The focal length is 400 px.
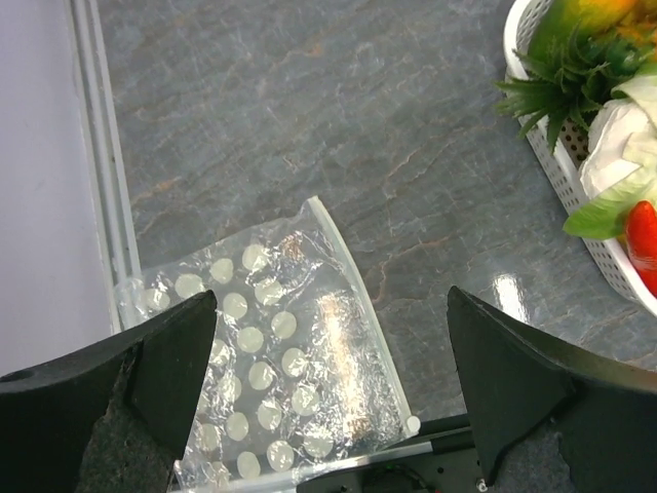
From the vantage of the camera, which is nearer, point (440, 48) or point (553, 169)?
point (553, 169)

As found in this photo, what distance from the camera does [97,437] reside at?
7.5cm

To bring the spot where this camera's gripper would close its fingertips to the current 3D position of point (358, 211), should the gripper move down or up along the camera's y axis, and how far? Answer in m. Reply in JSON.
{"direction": "up", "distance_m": 0.060}

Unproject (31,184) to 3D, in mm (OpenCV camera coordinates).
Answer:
(-338, -71, 443)

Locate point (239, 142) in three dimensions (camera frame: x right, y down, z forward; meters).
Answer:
(-0.111, -0.125, 0.473)

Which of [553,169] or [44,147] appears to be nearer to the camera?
[553,169]

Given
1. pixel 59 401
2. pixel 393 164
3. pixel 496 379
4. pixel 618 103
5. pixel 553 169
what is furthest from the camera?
pixel 393 164

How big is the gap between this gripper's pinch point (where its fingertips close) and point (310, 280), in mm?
298

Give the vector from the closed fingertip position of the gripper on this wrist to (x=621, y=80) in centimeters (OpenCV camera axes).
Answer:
(22.0, -14.6, 15.2)

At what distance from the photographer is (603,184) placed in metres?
0.301

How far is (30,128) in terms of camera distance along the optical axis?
0.460 meters

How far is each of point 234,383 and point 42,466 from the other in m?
0.401

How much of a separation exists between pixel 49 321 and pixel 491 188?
49.5 cm

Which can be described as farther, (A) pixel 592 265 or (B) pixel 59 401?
(A) pixel 592 265

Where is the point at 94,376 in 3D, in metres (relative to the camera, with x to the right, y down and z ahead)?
(-0.045, 0.024, 0.074)

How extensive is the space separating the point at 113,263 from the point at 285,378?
248 mm

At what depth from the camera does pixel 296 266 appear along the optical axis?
1.473 feet

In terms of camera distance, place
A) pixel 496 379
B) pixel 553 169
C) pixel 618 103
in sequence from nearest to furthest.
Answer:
pixel 496 379, pixel 618 103, pixel 553 169

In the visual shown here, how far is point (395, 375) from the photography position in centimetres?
42.3

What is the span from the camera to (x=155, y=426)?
0.325 feet

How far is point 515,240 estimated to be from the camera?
42.6 centimetres

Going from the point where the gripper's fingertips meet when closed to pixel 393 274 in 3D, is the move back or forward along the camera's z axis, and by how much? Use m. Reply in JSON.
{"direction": "forward", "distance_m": 0.287}

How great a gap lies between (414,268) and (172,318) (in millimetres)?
349

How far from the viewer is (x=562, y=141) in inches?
13.92

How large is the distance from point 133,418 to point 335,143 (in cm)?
40.6

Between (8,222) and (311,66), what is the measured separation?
36.4cm

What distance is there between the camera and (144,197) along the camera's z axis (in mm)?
479
